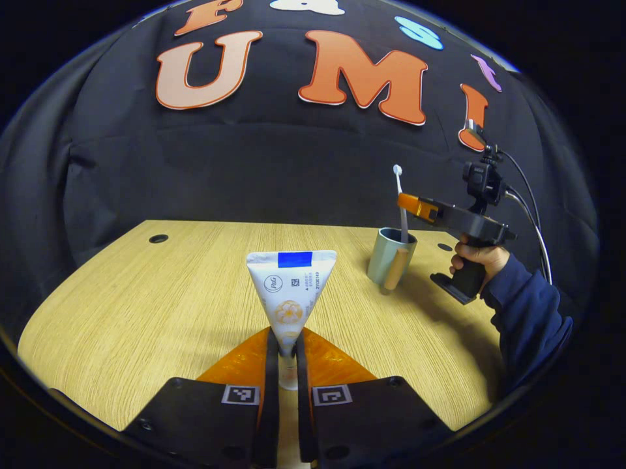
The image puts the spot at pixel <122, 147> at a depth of forty-four centimetres.
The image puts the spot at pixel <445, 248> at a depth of sixty-nine centimetres.
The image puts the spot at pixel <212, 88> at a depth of forty-two centimetres.
